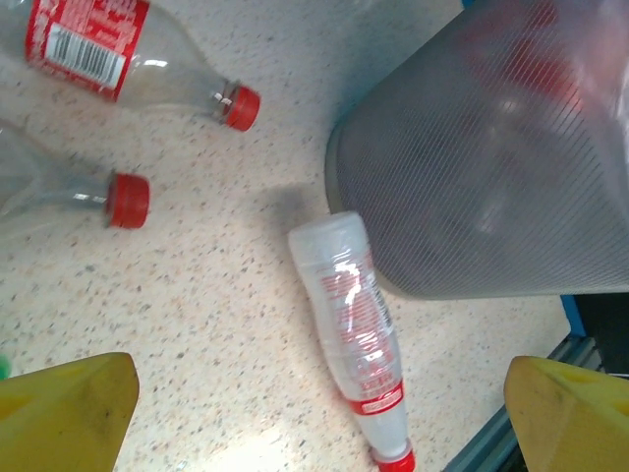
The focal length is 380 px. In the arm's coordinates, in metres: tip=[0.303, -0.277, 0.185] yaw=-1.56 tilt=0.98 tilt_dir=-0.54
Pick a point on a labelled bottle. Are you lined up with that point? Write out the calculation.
Labelled bottle: pixel (330, 253)
Where the gripper would land if lowered straight down: (142, 364)
Error right in the picture ~ 0.094 m
Error up in the picture ~ 0.070 m
Picture right, in the arm's axes = (cos(yaw), sin(yaw)) = (cos(-1.56), sin(-1.56)) = (0.011, -1.000)
Picture up, in the arm's axes = (-sin(yaw), cos(yaw)) = (1.000, 0.011)
Move = error right * picture right + error up * picture up = 0.094 * (0.011, -1.000) + 0.070 * (1.000, 0.011) = (0.071, -0.093) m
Target = tip + move = (0.303, -0.277) + (0.071, -0.093) = (0.374, -0.370) m
Length of the move = sqrt(0.071**2 + (-0.093)**2) = 0.117 m
Lined up (within 0.02 m)? 0.117 >= 0.02, so no
